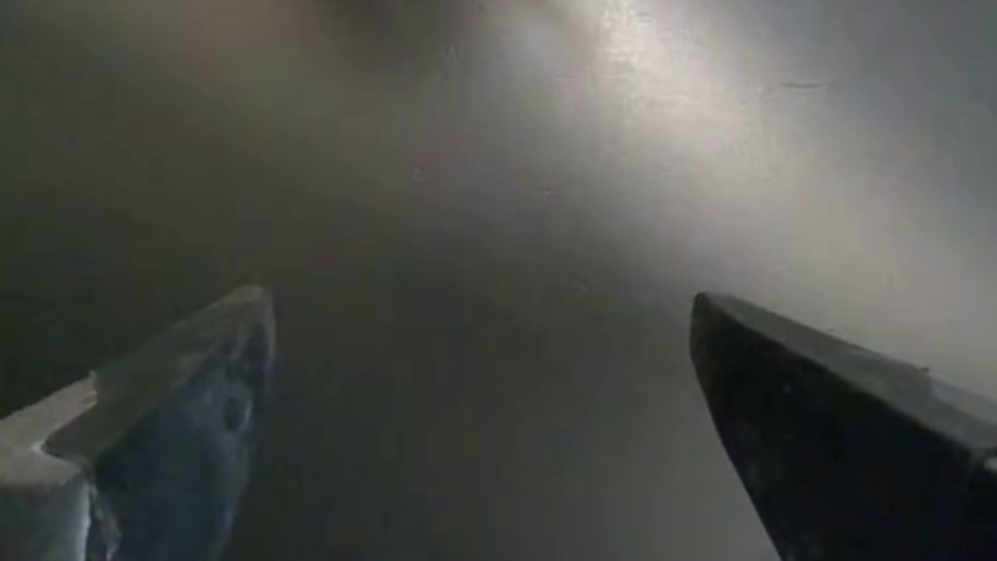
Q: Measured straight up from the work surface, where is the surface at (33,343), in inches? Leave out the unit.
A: 0.0
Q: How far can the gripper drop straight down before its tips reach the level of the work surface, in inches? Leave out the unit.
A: 4.6
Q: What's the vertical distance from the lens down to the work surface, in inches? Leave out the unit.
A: 8.9
